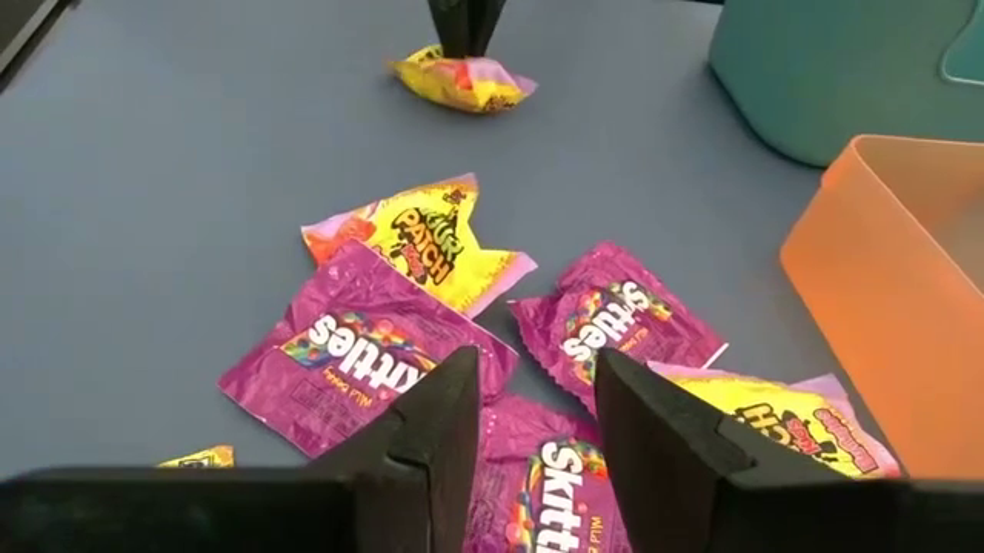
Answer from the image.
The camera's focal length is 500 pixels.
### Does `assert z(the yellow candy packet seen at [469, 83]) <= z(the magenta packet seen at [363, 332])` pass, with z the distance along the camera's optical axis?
No.

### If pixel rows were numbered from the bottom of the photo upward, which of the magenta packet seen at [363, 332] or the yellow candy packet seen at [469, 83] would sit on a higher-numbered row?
The yellow candy packet.

